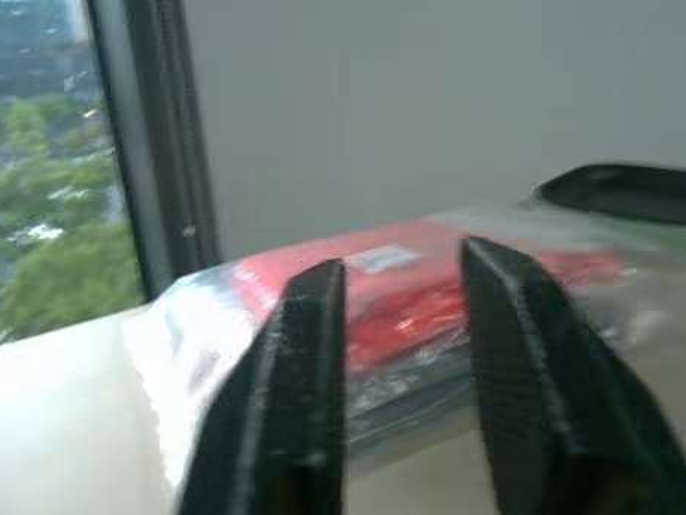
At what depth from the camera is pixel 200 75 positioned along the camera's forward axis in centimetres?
71.7

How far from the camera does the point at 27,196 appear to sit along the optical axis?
0.83 metres

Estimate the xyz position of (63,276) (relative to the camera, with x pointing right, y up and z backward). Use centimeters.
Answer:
(-42.0, -2.9, -88.6)

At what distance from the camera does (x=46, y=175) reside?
2.706 ft

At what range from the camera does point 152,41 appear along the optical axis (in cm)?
69.8

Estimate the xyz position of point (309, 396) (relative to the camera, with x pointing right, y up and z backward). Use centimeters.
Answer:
(-0.4, -1.5, -6.4)

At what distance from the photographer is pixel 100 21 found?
66.8 centimetres

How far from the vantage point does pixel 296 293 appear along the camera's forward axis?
0.266 feet

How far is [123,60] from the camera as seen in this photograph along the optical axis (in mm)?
700

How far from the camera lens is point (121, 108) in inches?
29.30

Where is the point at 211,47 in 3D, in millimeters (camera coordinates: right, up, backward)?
(-155, 248, -685)

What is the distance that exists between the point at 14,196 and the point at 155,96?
0.893 feet

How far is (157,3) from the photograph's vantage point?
0.67 meters
